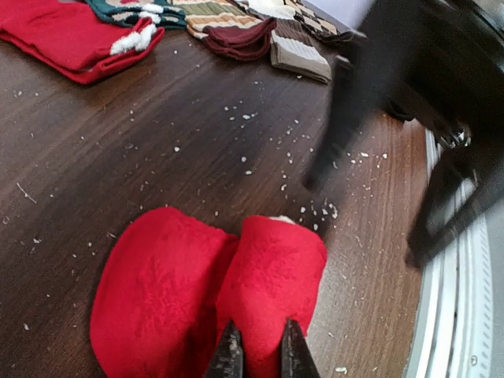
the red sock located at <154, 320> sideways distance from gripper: 0.04 m left
